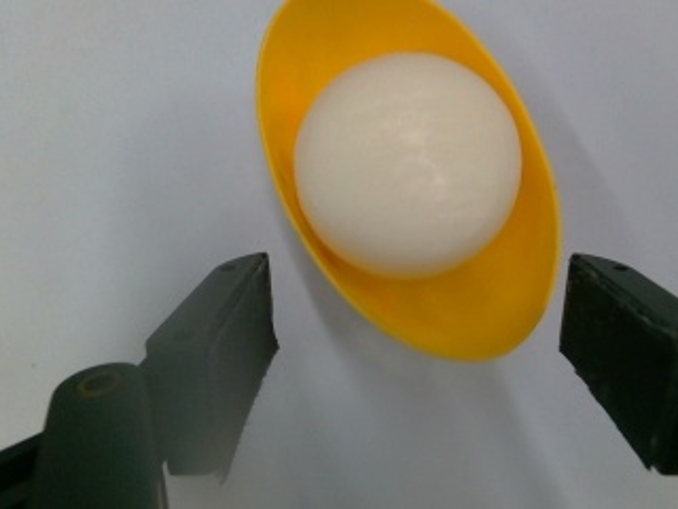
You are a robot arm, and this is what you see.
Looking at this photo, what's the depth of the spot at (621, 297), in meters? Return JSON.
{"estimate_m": 0.076}
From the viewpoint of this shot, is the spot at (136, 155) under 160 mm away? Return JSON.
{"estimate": false}
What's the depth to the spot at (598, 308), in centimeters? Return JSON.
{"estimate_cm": 8.2}
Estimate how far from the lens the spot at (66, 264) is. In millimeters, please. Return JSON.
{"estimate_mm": 206}
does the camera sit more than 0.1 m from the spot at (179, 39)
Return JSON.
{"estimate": true}
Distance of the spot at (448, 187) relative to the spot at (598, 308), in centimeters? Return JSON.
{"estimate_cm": 5.0}
